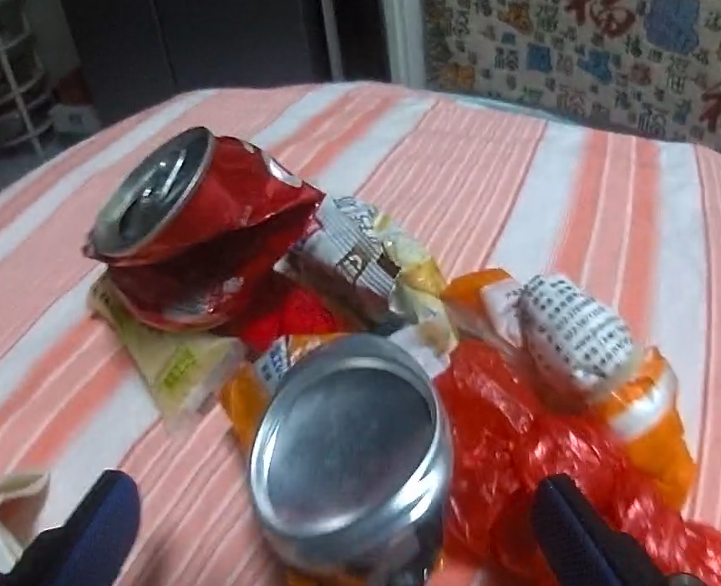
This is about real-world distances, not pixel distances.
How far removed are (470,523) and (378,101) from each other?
316 millimetres

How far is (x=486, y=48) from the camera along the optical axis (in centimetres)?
79.0

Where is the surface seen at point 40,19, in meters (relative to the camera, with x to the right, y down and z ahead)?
(-1.170, -1.058, 1.436)

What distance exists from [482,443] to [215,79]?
3.754 feet

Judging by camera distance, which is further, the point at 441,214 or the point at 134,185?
the point at 441,214

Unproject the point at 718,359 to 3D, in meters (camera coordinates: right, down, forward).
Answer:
(0.150, 0.024, 0.173)

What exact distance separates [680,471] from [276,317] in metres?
0.139

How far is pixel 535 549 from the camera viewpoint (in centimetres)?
11.3

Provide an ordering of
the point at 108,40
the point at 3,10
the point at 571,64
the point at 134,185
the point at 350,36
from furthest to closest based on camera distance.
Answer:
the point at 3,10 > the point at 108,40 > the point at 350,36 > the point at 571,64 > the point at 134,185

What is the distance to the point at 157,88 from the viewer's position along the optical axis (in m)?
1.178

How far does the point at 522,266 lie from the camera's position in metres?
0.226

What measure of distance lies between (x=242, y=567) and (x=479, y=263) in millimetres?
162

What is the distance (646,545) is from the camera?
0.335 feet

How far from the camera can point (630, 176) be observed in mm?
271

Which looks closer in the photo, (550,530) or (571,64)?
(550,530)

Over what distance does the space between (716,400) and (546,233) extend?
0.380ft

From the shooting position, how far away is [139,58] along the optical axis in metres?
1.124

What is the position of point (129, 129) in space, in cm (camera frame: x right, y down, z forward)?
(-19.3, -14.2, 38.8)

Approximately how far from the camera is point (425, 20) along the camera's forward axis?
809 mm

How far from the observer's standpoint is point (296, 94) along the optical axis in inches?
15.45

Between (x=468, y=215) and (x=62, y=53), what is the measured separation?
1.834 metres

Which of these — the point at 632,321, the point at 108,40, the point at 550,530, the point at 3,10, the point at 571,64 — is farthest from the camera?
the point at 3,10

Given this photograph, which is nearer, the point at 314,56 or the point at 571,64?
the point at 571,64
